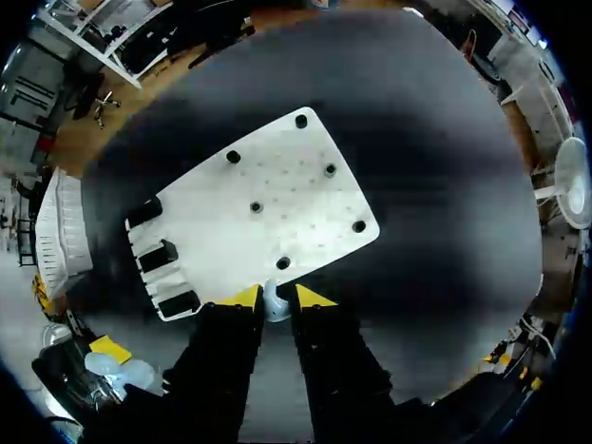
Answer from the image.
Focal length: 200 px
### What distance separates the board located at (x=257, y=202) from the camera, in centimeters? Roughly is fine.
20 cm

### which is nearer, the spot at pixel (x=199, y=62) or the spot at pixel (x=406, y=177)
the spot at pixel (x=406, y=177)

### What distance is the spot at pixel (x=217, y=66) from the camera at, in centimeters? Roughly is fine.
22 cm

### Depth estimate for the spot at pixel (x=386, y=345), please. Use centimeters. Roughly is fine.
19 cm

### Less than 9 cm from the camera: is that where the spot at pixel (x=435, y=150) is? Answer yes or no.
no

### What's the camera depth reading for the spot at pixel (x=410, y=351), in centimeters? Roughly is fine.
19 cm

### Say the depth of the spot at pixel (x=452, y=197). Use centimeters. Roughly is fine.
19 cm

